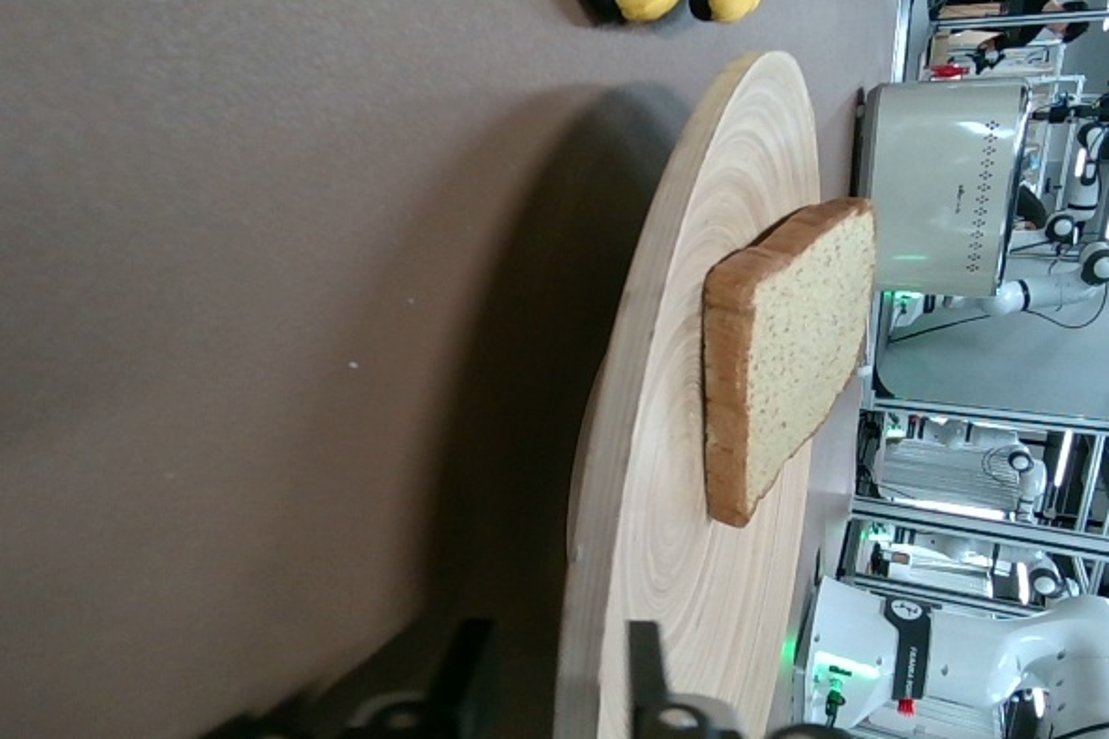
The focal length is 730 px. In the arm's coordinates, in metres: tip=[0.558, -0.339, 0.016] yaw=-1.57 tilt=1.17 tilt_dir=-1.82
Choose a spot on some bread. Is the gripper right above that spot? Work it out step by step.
Bread: pixel (790, 295)
Where the gripper would land: (479, 639)
Gap right in the image: about 0.156 m
Gap up in the image: about 0.056 m
Image right, in the arm's axes = (cos(yaw), sin(yaw)) = (cos(-1.57), sin(-1.57)) = (0.001, -1.000)
Image up, in the arm's axes = (-sin(yaw), cos(yaw)) = (1.000, 0.001)
Move = gap right * image right + gap up * image up = 0.156 * (0.001, -1.000) + 0.056 * (1.000, 0.001) = (0.056, -0.156) m
Goal = tip + move = (0.558, -0.339) + (0.056, -0.156) = (0.614, -0.495) m
Distance to move = sqrt(0.056^2 + (-0.156)^2) = 0.166 m
Lined up (within 0.02 m)? 0.166 >= 0.02, so no
